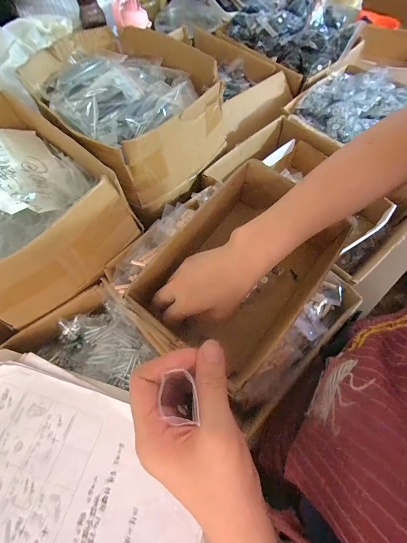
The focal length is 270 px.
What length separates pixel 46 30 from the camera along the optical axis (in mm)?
653

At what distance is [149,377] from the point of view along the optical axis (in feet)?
0.670

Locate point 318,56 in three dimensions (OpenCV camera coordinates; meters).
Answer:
(0.267, -0.500, 0.627)

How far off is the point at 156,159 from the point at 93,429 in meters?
0.382

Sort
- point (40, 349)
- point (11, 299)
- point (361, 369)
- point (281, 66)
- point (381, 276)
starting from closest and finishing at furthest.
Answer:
1. point (361, 369)
2. point (11, 299)
3. point (40, 349)
4. point (381, 276)
5. point (281, 66)

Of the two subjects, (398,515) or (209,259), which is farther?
(209,259)

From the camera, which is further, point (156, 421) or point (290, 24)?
point (290, 24)

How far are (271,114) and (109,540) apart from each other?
2.597ft

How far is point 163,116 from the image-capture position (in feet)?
1.503

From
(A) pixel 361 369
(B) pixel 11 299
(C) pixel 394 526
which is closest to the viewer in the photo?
(C) pixel 394 526

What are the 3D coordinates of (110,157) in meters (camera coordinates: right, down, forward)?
(-0.135, -0.166, 0.393)

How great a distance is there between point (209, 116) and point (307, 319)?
1.233 feet

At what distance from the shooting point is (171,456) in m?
0.173

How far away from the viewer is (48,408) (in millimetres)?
327

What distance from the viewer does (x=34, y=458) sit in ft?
0.995

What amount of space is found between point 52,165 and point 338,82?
62.9 cm

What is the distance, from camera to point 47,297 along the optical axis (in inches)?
15.11

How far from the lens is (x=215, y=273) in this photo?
296 mm

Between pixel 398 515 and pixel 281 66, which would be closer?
pixel 398 515

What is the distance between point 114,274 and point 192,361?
0.238 meters

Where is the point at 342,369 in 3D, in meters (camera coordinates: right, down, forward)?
(0.133, 0.093, 0.258)

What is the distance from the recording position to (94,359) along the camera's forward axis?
0.387 meters

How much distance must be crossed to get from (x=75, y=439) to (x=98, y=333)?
143 millimetres
